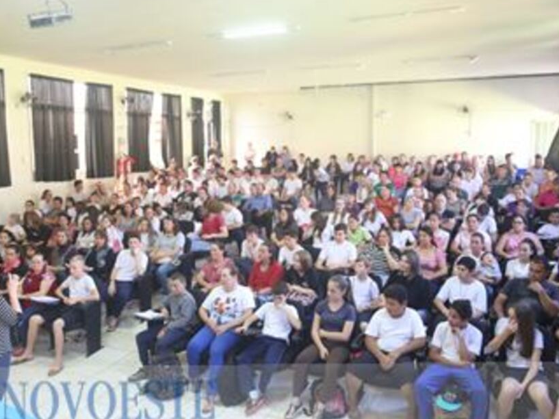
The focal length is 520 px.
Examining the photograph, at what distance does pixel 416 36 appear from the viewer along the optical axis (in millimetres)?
7988

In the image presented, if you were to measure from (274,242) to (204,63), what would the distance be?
200 inches

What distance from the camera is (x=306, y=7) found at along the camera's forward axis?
6.10 metres

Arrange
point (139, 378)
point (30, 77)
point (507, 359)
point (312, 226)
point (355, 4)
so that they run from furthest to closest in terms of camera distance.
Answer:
point (30, 77) → point (312, 226) → point (355, 4) → point (139, 378) → point (507, 359)

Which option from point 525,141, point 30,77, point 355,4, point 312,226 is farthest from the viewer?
point 525,141

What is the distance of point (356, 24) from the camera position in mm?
7084

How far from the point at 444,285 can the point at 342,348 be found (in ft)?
4.14

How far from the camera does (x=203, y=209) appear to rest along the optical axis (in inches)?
328

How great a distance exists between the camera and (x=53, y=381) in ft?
15.2

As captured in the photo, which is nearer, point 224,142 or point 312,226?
point 312,226

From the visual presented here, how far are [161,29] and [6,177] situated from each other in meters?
4.11

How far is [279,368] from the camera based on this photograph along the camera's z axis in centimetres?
430

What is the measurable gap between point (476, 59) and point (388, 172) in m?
2.93

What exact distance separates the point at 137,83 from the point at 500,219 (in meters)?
8.82

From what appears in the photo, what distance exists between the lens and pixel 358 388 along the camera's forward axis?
3.96 m

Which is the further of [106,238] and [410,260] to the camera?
[106,238]

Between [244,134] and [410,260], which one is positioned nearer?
[410,260]

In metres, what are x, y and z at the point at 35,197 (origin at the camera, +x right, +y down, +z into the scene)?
(-4.55, -0.23, 9.65)

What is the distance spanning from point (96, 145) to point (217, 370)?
26.9ft

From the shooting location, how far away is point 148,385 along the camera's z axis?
14.4ft

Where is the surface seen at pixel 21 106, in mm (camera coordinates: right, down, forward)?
(-4654, -1852, 9343)

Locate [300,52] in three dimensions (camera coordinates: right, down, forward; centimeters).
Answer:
(37, -282, 937)

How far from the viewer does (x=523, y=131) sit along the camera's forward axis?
13996 mm
